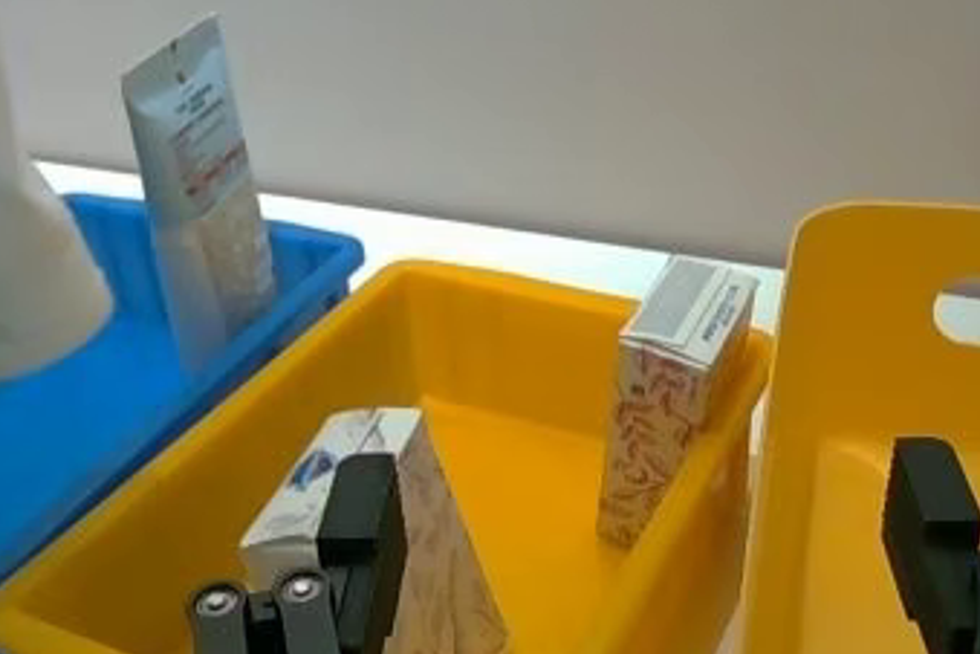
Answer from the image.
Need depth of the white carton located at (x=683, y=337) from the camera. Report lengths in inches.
15.3 inches
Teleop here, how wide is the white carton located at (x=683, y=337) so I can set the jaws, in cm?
3.4 centimeters
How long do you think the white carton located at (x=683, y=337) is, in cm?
10.2 centimeters
